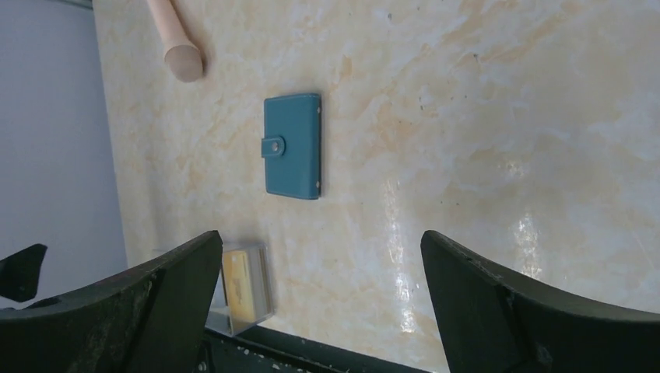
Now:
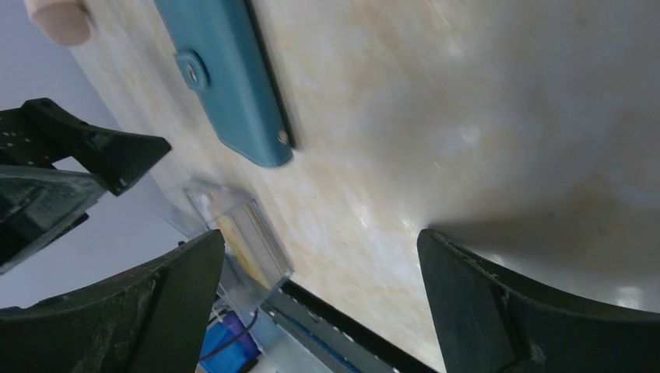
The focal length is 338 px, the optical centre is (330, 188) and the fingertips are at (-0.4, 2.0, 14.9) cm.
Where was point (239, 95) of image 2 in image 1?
[303, 157]
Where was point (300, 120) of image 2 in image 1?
[328, 177]
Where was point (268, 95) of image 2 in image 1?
[317, 160]
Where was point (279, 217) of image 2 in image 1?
[283, 257]
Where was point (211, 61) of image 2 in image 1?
[290, 140]
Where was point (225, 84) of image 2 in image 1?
[295, 152]
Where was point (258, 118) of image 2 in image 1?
[309, 170]
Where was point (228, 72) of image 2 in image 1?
[302, 144]
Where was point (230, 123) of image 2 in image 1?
[284, 177]
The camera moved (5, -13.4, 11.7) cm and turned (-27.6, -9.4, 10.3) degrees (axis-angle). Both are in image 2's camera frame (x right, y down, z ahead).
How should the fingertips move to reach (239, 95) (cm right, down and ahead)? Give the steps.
In image 1: (303, 157)
Lens distortion: small
Without the rotation = (303, 157) rotated by (27.6, 9.4, -10.3) degrees = (337, -28)
Parallax in y = -28 − 95 = -123 px
Pixels from centre = -28 − 188 = -216 px
Depth = (focal length × move down − pixels from centre × move ahead) ÷ parallax = (338 × (-13.4) − (-216) × 11.7) ÷ (-123) = (-4529.2 − (-2527.2)) ÷ (-123) = -2002 ÷ (-123) = 16.3 cm
Right of the camera = (x − centre x) × depth ÷ focal length = (239 − 330) × 16.3 ÷ 338 = -4.4 cm
Down from the camera = (y − centre y) × depth ÷ focal length = (95 − 188) × 16.3 ÷ 338 = -4.5 cm
From the fingertips = (right, down, depth) − fingertips = (-4.4, -4.5, 16.3) − (-0.4, 2.0, 14.9) = (-4.0, -6.5, 1.4) cm
Between the fingers? no
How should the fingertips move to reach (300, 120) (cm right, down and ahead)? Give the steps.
In image 1: (328, 177)
Lens distortion: small
Without the rotation = (328, 177) rotated by (27.6, 9.4, -10.3) degrees = (370, -9)
Parallax in y = -9 − 120 = -129 px
Pixels from centre = -9 − 188 = -197 px
Depth = (focal length × move down − pixels from centre × move ahead) ÷ parallax = (338 × (-13.4) − (-197) × 11.7) ÷ (-129) = (-4529.2 − (-2304.9)) ÷ (-129) = -2224.3 ÷ (-129) = 17.2 cm
Right of the camera = (x − centre x) × depth ÷ focal length = (300 − 330) × 17.2 ÷ 338 = -1.5 cm
Down from the camera = (y − centre y) × depth ÷ focal length = (120 − 188) × 17.2 ÷ 338 = -3.5 cm
From the fingertips = (right, down, depth) − fingertips = (-1.5, -3.5, 17.2) − (-0.4, 2.0, 14.9) = (-1.1, -5.5, 2.3) cm
Between the fingers? no
